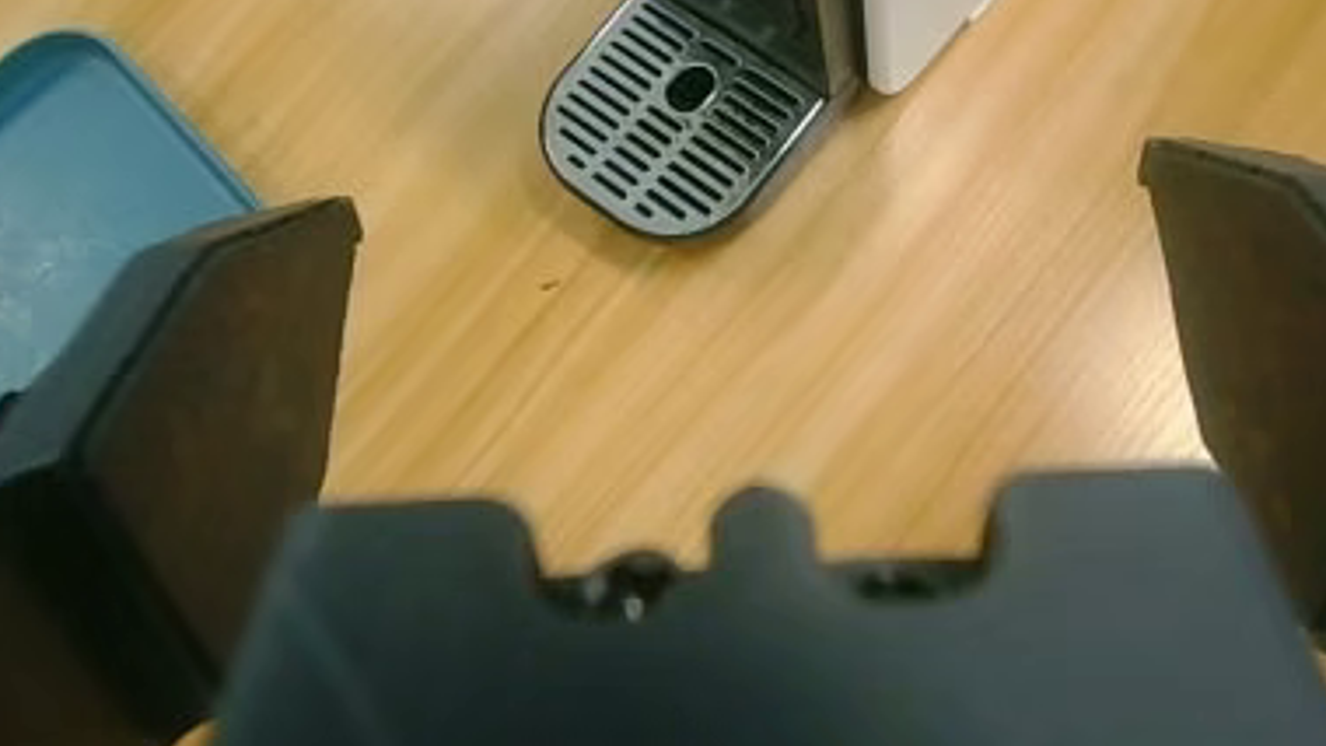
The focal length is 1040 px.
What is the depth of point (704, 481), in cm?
33.6
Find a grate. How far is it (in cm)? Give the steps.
Pixel: (673, 120)
Opposite edges: (603, 212), (733, 38)
Size in pixels = √((733 - 603)² + (212 - 38)²) = 217 px
True size ≈ 7.5 cm
Distance from the camera = focal length × true size / size in pixels = 1040 × 7.5 / 217 = 35.9 cm
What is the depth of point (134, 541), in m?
0.077
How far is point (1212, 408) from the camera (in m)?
0.108
